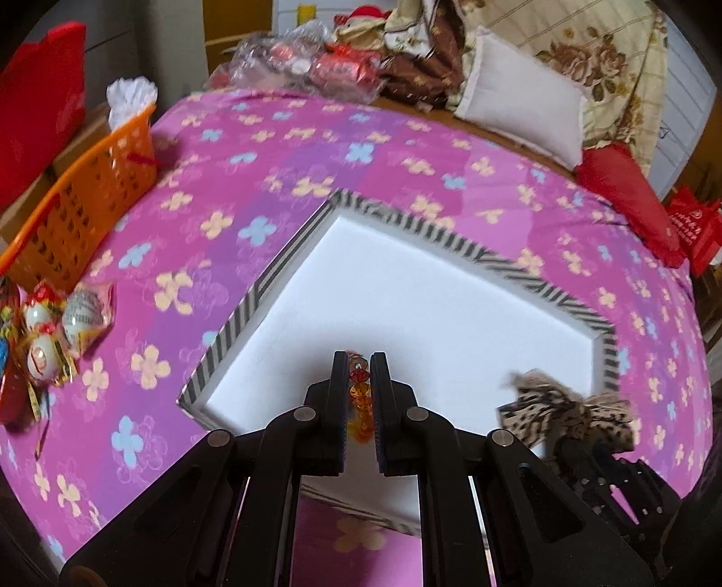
**Estimate depth: the pink flowered cloth located at (280,176).
a) 0.193 metres b) 0.316 metres**
b

**Is the surface at (308,137) more in the foreground than the white tray located at (451,316)?
a) Yes b) No**
b

**From this vantage point, how far off is the surface at (147,286)?
a) 0.101 metres b) 0.215 metres**
b

**Does the gap between the lens and the surface at (412,270) exceed 0.16 metres?
a) No b) Yes**
b

**Who's farther from the camera here, the surface at (296,347) or the surface at (164,193)?
a) the surface at (296,347) b) the surface at (164,193)**
b

**How far into the scene is the surface at (229,271), counting from the camera?
a) 0.504 metres b) 1.089 metres c) 0.233 metres**
c

**I need the actual distance from the white tray located at (451,316) to the surface at (164,193), not the on-screen one.
a) 0.079 metres b) 0.173 metres c) 0.036 metres d) 0.380 metres**
d

